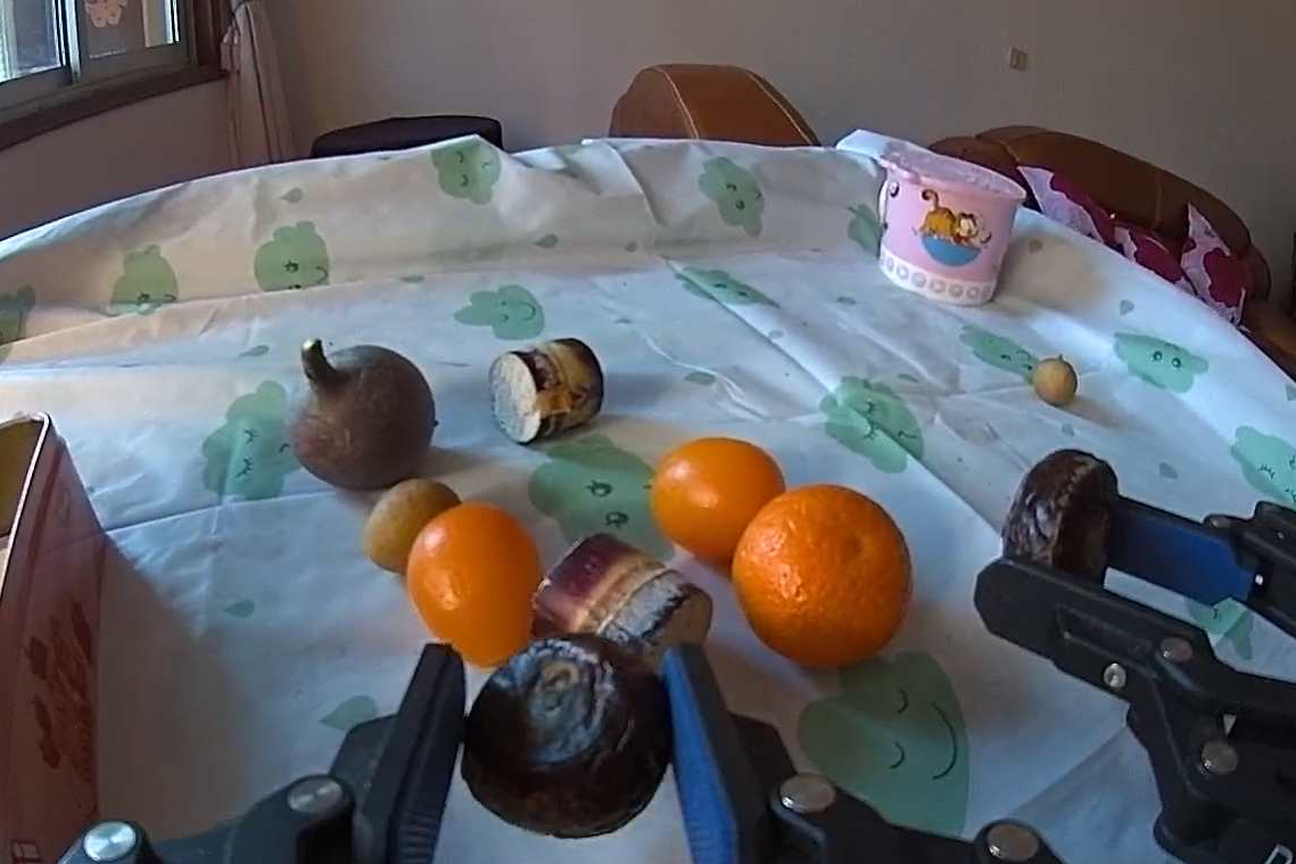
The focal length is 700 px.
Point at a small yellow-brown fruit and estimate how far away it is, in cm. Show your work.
Position in the image: (407, 507)
Opposite edges: (371, 559), (436, 480)
Apparent size = √((436 − 371)² + (559 − 480)²) = 102 px
Real size ≈ 2.8 cm
Depth = focal length × real size / apparent size = 700 × 2.8 / 102 = 19.2 cm
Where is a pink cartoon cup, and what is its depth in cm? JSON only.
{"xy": [944, 210], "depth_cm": 35.8}
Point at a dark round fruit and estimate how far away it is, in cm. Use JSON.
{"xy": [566, 743], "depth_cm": 10.4}
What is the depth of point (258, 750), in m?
0.144
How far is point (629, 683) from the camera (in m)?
0.109
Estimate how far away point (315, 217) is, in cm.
37.0
